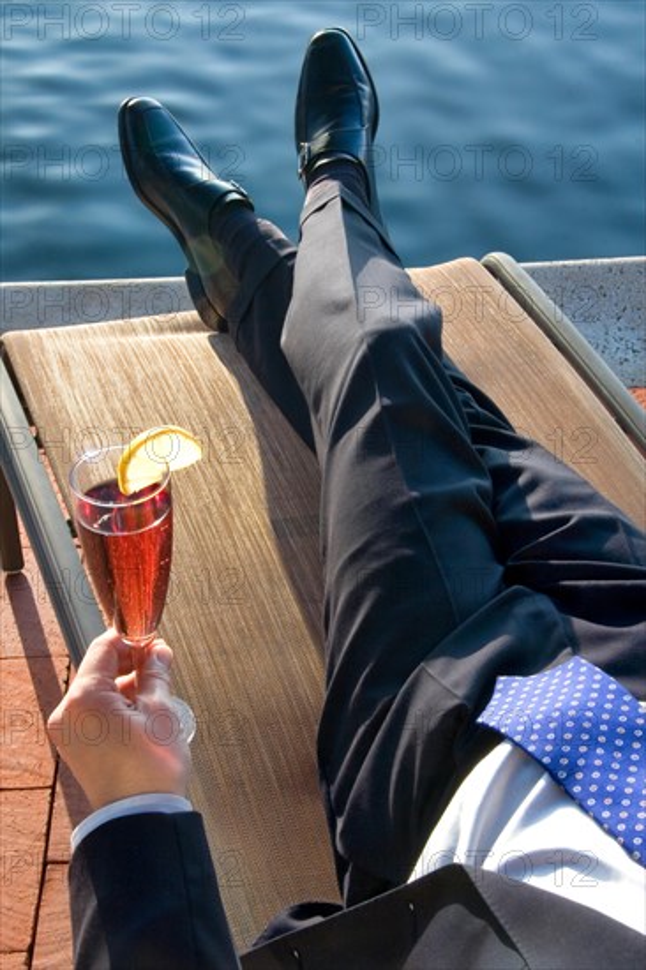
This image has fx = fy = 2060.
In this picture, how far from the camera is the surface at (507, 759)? approx. 56.0 inches
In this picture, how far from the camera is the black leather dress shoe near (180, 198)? approx. 84.0 inches
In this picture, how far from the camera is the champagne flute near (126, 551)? approx. 53.9 inches
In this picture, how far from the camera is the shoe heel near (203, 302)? approx. 80.5 inches
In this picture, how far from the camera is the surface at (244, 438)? approx. 73.3 inches
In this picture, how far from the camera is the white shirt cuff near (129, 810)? approx. 49.0 inches
